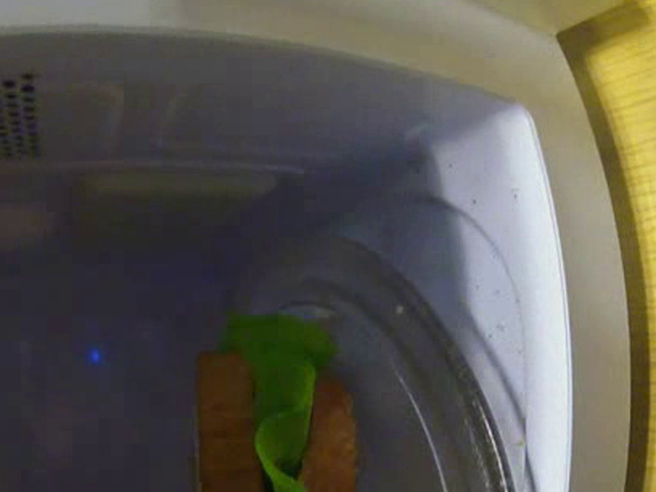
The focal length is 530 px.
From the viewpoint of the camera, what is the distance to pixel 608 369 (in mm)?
115

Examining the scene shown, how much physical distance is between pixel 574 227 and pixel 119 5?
4.23 inches

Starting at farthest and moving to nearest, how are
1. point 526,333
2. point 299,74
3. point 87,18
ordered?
point 526,333 → point 299,74 → point 87,18

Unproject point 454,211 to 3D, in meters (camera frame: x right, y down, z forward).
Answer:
(0.033, -0.011, 0.132)

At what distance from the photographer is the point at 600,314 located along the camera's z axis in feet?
0.381

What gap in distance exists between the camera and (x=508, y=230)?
0.397ft

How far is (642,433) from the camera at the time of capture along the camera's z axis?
128mm

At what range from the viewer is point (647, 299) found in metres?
0.134

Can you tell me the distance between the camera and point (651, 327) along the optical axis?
132 mm

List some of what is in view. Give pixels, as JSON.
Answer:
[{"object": "round glass turntable", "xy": [447, 465]}]

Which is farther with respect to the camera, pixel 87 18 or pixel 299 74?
pixel 299 74

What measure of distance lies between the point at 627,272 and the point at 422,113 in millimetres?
84

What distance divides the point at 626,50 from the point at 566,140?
5.6 cm

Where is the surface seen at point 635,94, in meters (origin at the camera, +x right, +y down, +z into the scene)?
(0.096, -0.060, 0.134)

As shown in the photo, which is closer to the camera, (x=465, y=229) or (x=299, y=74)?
(x=299, y=74)

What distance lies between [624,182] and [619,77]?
0.038 m

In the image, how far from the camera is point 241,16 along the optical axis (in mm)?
75

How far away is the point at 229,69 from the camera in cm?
8.4
